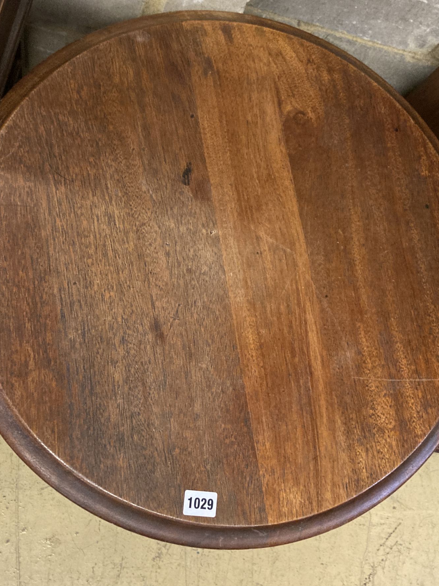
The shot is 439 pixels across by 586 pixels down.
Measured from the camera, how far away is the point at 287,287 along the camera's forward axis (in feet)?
2.83

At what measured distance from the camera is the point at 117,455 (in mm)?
746

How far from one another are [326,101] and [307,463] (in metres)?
0.58

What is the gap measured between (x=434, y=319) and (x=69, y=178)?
60cm

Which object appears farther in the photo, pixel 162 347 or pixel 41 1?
pixel 41 1

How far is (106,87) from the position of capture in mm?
844

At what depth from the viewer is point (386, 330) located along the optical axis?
0.87m

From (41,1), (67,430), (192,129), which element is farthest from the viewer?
(41,1)

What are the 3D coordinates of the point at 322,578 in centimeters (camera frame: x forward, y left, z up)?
(152, -28, -76)

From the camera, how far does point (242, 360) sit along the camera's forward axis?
2.68ft

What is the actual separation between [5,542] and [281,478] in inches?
34.9

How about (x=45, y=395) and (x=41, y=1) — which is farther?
(x=41, y=1)

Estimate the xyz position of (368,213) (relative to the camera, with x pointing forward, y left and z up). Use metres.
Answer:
(0.92, -0.24, 0.13)

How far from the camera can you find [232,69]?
91 centimetres

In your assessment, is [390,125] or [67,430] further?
[390,125]

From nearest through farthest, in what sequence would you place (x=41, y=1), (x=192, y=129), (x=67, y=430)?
(x=67, y=430), (x=192, y=129), (x=41, y=1)

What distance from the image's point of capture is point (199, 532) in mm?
761

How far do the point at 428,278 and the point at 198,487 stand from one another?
487 millimetres

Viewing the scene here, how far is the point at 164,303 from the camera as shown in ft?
2.65

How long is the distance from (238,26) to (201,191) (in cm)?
30

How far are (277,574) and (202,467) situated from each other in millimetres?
898

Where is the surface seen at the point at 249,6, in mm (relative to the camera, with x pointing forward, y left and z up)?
(1311, -71, 672)

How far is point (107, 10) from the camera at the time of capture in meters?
1.15
